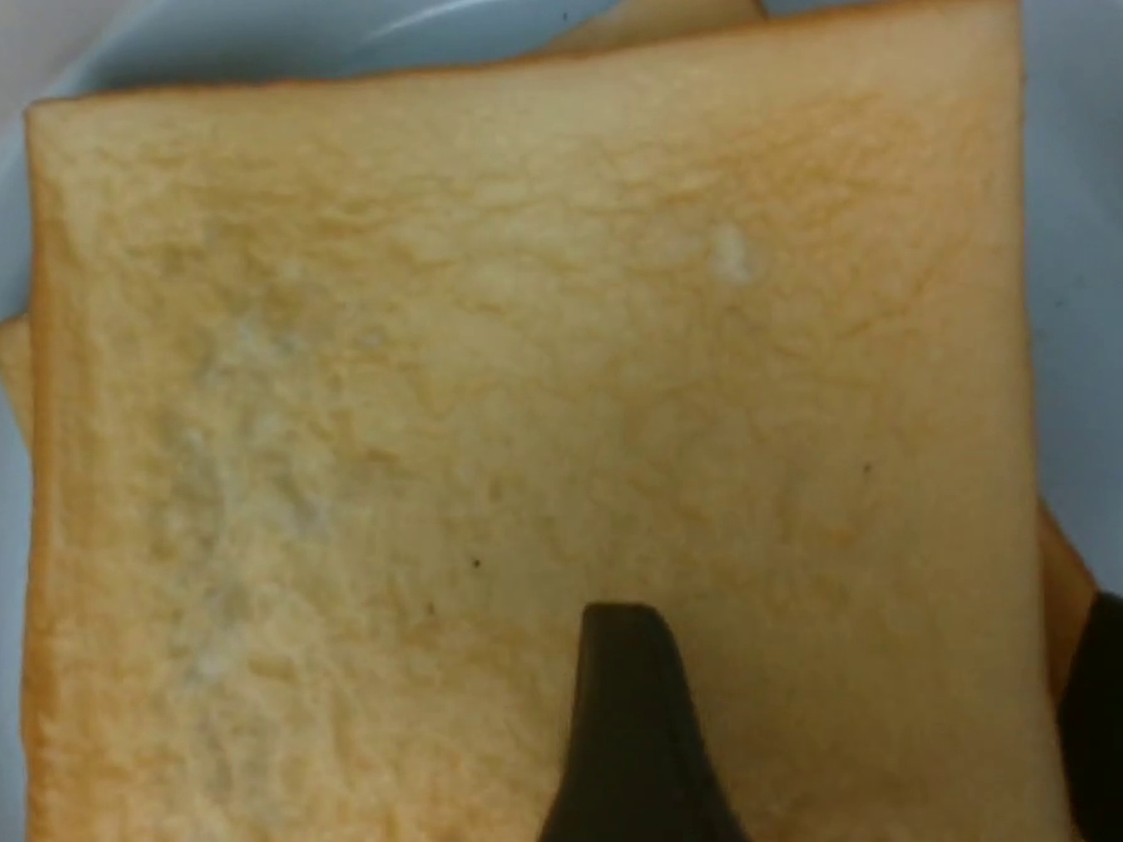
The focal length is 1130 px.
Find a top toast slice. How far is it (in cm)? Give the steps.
Location: (498, 386)
Opposite edges: (32, 421), (1031, 416)
Apparent size = sqrt((1031 - 32)^2 + (421 - 416)^2) = 999 px
True size ≈ 11.3 cm
Distance = focal length * true size / apparent size = 1130 * 11.3 / 999 = 12.8 cm
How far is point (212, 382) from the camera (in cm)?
13.6
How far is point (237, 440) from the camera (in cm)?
13.4
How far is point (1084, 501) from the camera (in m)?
0.144
